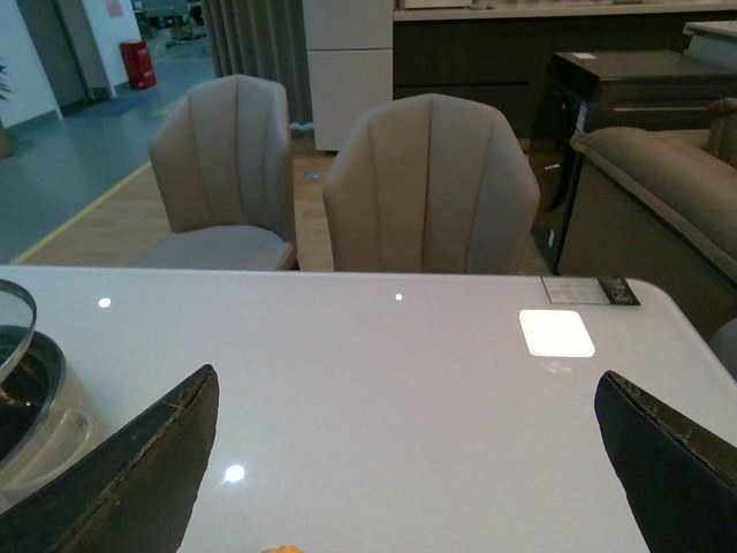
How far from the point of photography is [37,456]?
361 millimetres

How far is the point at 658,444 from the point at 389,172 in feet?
3.108

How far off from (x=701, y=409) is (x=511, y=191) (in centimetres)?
51.2

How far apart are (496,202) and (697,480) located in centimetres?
93.0

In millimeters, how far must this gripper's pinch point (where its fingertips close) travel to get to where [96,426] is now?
434

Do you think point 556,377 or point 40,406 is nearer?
point 40,406

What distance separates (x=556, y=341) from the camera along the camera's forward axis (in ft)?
2.192

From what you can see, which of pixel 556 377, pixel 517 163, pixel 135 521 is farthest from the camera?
pixel 517 163

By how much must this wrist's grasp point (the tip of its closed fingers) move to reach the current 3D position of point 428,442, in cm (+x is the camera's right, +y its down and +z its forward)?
(6.1, 16.2, 42.3)

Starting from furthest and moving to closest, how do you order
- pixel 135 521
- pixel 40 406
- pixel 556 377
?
1. pixel 556 377
2. pixel 40 406
3. pixel 135 521

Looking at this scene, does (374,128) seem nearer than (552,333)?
No

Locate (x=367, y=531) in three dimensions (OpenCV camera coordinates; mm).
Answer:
(-1, 240, 437)

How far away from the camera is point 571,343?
665mm

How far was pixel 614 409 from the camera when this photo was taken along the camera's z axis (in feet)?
0.305

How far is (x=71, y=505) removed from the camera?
0.204 feet

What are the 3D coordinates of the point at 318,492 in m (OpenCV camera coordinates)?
(-0.052, 0.218, 0.472)

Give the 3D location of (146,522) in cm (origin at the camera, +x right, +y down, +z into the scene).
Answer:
(-3.6, 3.9, 7.4)

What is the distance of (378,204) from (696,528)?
0.952 metres

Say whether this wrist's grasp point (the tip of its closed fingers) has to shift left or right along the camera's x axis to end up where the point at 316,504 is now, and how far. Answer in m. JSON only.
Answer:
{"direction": "left", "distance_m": 0.061}

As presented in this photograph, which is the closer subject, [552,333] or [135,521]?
[135,521]

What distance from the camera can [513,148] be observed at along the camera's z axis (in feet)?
3.114

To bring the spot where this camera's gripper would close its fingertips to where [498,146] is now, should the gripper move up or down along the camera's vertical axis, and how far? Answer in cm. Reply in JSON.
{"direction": "up", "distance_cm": 30.5}

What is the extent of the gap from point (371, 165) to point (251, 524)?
0.734 metres

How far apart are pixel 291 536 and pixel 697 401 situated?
1.691ft

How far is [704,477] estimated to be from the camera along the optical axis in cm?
7.2

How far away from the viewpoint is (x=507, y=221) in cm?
93.4

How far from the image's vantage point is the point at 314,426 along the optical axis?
0.544 m
